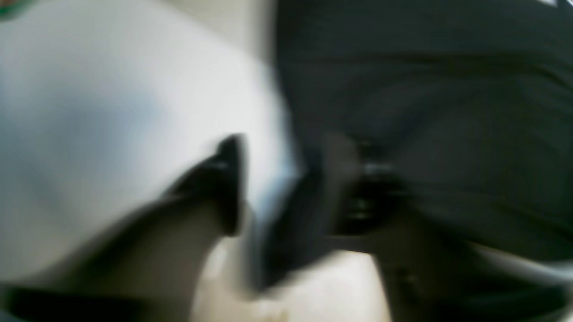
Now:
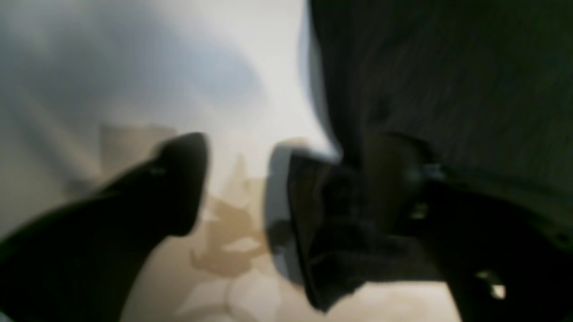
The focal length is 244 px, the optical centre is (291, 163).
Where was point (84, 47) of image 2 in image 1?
out of view
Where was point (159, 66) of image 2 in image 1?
[39, 169]
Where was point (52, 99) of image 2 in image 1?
out of view
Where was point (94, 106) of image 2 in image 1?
out of view
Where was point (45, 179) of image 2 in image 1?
out of view
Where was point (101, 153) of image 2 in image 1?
out of view
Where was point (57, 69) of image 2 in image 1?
out of view
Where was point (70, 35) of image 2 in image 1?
out of view
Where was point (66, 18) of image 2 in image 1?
out of view
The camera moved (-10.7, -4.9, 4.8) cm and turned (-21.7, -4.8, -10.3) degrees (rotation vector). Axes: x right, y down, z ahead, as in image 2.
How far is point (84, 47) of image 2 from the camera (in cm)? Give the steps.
Match in image 1: out of view, so can't triangulate
Estimated depth ≈ 15.5 cm
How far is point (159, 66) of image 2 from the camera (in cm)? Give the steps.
Match in image 1: (39, 169)
Lens distortion: small
Without the rotation = (39, 169) rotated by (21.7, 4.8, 10.3) degrees = (67, 31)
Parallax in x = 67 − 159 = -92 px
Pixels from centre = 67 − 291 = -224 px
Depth = (focal length × move right − pixels from centre × move ahead) ÷ parallax = (244 × (-10.7) − (-224) × 4.8) ÷ (-92) = (-2610.8 − (-1075.2)) ÷ (-92) = -1535.6 ÷ (-92) = 16.7 cm
